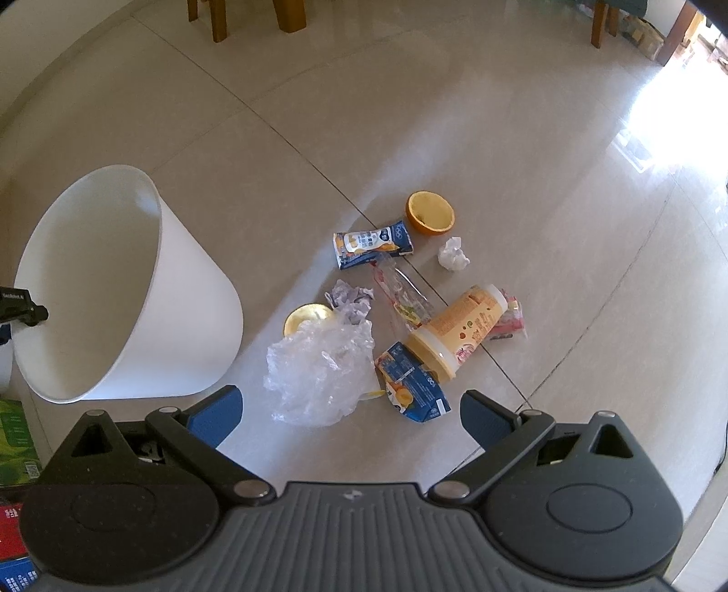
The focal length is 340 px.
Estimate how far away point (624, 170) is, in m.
0.53
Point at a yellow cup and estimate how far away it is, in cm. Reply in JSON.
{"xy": [460, 333], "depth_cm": 40.1}
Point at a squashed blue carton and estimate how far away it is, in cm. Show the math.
Pixel: (412, 387)
Opposite edges: (391, 403), (428, 371)
Size in the image = √((428 − 391)² + (403 − 371)²) = 49 px
True size ≈ 6.4 cm
Depth = focal length × true size ÷ size in the image = 340 × 6.4 ÷ 49 = 44.4 cm
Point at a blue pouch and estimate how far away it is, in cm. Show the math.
Pixel: (373, 242)
Opposite edges: (334, 252), (409, 235)
Size in the image = √((409 − 334)² + (252 − 235)²) = 77 px
True size ≈ 11.0 cm
Depth = focal length × true size ÷ size in the image = 340 × 11.0 ÷ 77 = 48.6 cm
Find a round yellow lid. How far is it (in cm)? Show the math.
Pixel: (307, 317)
Opposite edges: (283, 325), (329, 307)
Size in the image = √((329 − 283)² + (325 − 307)²) = 49 px
True size ≈ 6.7 cm
Depth = focal length × true size ÷ size in the image = 340 × 6.7 ÷ 49 = 46.5 cm
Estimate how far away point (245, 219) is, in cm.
53.0
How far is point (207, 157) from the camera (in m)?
0.57
